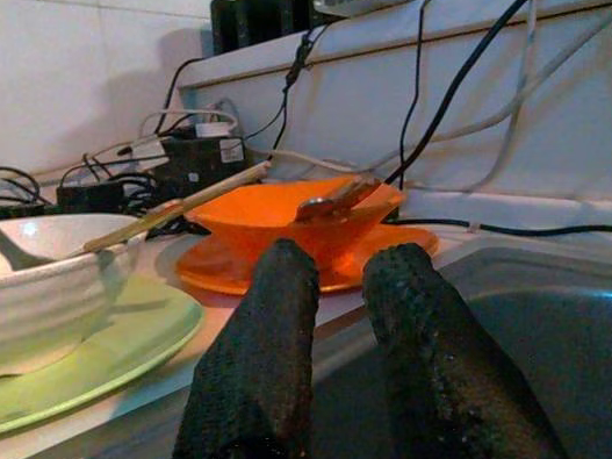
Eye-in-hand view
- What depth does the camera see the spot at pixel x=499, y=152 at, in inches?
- About 17.5 inches.
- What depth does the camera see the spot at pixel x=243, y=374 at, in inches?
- About 2.5 inches.
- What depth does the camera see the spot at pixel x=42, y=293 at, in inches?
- About 8.3 inches.
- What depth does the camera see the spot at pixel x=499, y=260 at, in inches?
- About 14.9 inches.
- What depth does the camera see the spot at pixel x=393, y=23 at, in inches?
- About 19.4 inches.
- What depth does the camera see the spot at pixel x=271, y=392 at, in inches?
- About 2.4 inches.
